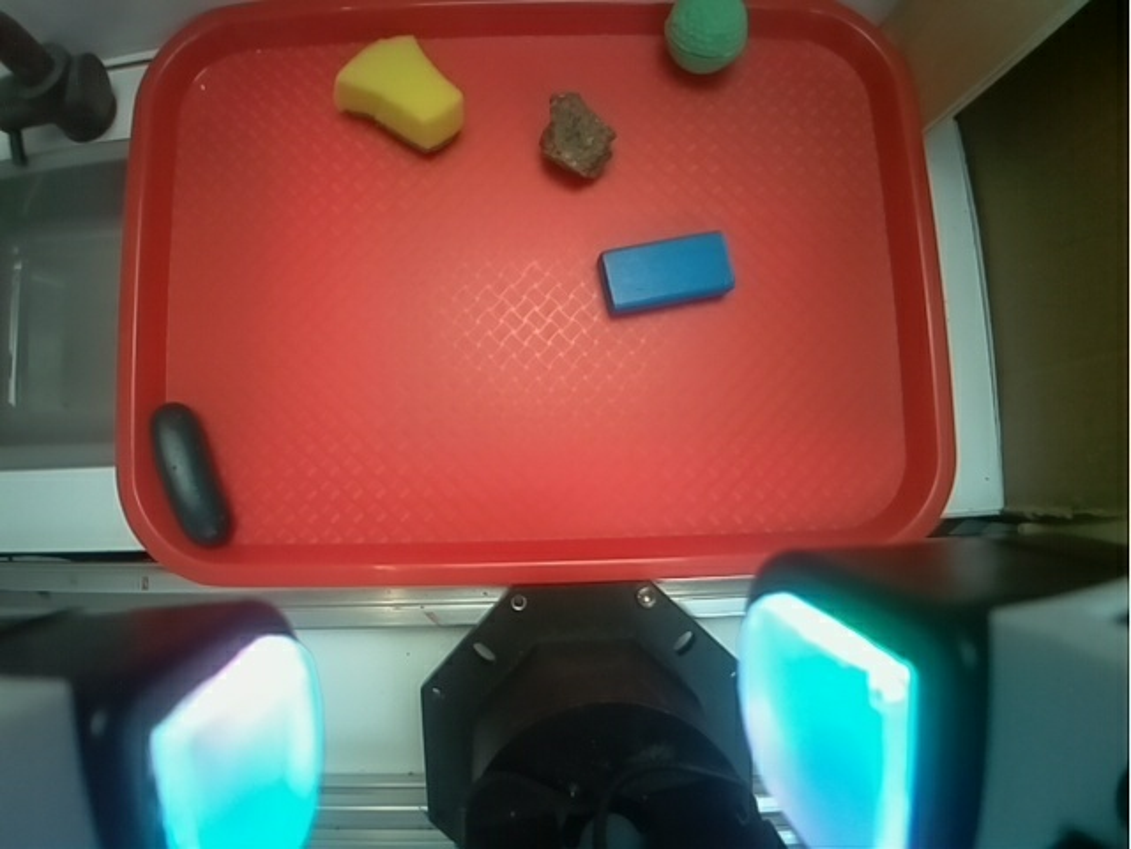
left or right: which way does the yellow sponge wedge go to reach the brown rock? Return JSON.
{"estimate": "right"}
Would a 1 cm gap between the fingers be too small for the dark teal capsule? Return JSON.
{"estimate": true}
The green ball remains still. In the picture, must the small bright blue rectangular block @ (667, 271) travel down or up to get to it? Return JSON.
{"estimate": "up"}
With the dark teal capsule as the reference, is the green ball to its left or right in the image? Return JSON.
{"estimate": "right"}
